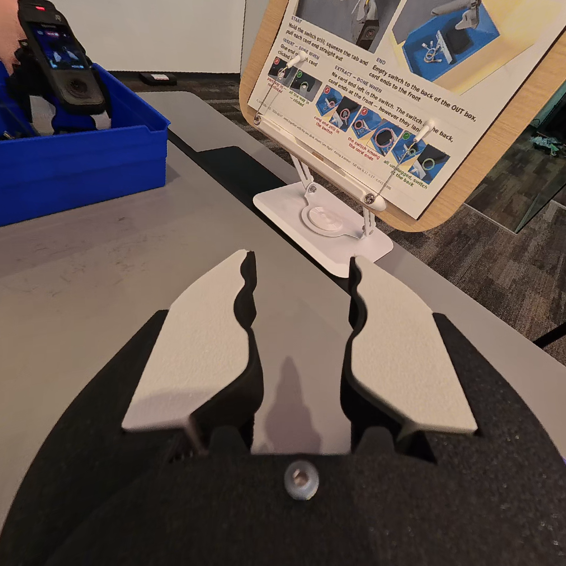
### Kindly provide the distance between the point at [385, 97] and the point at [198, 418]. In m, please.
Approximately 0.352 m.

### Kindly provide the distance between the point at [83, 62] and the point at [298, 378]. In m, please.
Approximately 0.441 m.

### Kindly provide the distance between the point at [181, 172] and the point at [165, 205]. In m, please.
Approximately 0.099 m.

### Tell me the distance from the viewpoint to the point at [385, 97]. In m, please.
Approximately 0.299 m.

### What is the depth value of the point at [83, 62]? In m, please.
Approximately 0.354 m.

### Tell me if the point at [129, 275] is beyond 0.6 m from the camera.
No.

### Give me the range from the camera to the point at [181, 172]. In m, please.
Approximately 0.514 m.

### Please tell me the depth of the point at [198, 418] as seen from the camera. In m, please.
Approximately 0.063 m.

